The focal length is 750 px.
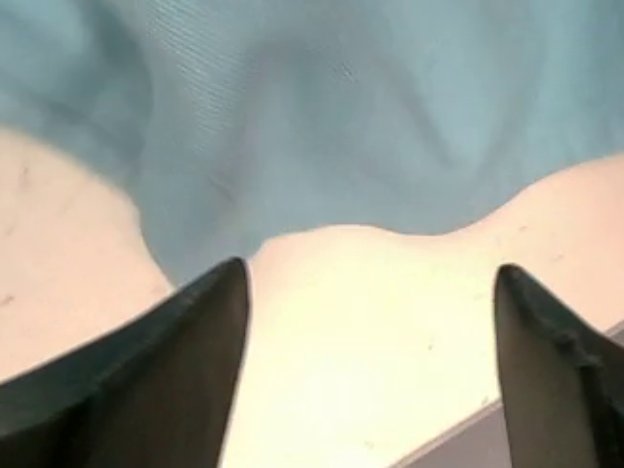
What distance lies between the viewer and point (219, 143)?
27.1cm

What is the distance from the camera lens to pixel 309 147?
274mm

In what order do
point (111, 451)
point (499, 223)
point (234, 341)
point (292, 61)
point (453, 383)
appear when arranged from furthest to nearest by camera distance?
1. point (453, 383)
2. point (499, 223)
3. point (292, 61)
4. point (234, 341)
5. point (111, 451)

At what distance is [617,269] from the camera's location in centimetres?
32.0

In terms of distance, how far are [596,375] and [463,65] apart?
196mm

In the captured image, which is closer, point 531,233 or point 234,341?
point 234,341

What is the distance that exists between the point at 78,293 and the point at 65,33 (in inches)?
4.08

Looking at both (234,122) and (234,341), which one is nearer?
(234,341)

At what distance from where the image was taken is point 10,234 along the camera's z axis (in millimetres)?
284

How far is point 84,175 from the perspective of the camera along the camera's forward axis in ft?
0.897

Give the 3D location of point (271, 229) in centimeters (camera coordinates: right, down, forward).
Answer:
(-1.5, -0.2, 29.1)

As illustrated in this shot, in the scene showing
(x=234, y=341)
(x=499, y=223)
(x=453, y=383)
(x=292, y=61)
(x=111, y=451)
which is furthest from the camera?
(x=453, y=383)

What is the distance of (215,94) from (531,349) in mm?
183

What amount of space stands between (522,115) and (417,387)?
0.455ft

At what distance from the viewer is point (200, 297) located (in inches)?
4.69

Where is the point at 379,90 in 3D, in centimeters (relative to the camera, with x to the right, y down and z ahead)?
(2.4, -5.2, 26.4)

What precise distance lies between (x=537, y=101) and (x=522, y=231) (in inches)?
2.30

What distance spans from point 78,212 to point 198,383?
0.186 m

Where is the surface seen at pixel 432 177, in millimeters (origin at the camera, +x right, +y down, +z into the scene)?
(47, -22, 286)

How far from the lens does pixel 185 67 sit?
251 millimetres

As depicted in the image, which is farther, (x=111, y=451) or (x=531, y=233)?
(x=531, y=233)

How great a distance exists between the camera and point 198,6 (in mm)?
243

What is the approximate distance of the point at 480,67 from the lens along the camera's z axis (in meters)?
0.263
